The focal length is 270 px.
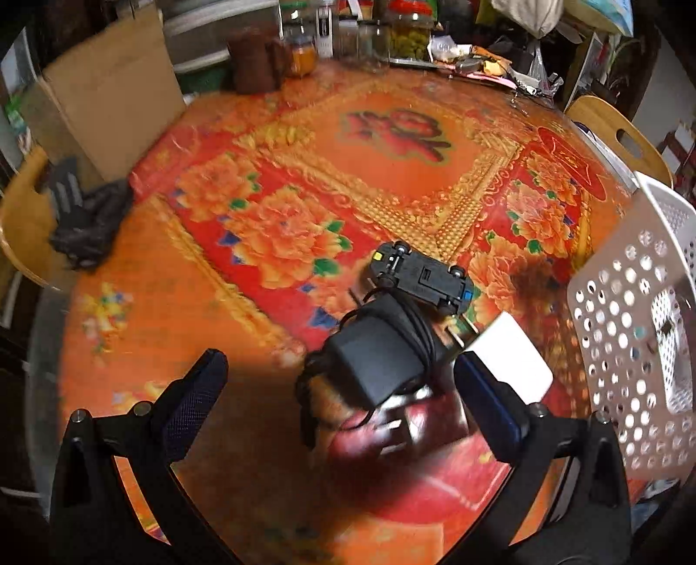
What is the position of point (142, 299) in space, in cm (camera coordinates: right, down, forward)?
(-16.6, 2.2, 17.9)

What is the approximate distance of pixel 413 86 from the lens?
1.178 feet

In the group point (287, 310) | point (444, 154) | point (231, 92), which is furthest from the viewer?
point (231, 92)

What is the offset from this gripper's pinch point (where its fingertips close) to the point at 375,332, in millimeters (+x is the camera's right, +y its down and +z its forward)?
(17, -5, 0)

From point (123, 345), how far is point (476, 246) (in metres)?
0.303

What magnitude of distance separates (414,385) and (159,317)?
7.31 inches

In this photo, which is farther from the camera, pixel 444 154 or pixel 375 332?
pixel 444 154

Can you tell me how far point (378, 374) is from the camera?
0.119 metres

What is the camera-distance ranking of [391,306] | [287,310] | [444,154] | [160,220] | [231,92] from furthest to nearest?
[231,92]
[444,154]
[160,220]
[287,310]
[391,306]

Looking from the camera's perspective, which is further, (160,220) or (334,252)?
(160,220)

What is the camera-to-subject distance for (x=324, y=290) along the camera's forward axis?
0.184 metres

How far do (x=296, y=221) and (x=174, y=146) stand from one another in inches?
9.54

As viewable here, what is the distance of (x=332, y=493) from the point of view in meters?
0.119

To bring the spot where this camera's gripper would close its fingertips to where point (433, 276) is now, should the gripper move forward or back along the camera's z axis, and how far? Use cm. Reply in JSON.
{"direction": "forward", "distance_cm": 2.8}

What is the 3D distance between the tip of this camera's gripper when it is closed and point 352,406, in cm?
4.8

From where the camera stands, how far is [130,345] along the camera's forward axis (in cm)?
15.9

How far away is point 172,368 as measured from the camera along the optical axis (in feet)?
0.504

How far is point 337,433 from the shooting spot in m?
0.138

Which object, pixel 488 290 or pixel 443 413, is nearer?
pixel 443 413

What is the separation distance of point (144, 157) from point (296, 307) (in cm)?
33.0

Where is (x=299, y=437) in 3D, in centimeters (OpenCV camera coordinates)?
(-2.4, 9.8, 13.7)

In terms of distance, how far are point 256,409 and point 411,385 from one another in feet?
0.311

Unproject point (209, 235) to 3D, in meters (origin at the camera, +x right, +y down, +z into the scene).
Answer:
(-0.112, -0.032, 0.209)

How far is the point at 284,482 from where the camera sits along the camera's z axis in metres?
0.122

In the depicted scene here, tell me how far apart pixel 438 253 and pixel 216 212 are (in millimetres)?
194

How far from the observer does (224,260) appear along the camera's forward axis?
196 millimetres

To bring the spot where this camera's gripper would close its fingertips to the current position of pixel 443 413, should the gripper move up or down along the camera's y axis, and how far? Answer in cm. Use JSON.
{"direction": "down", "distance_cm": 3.5}
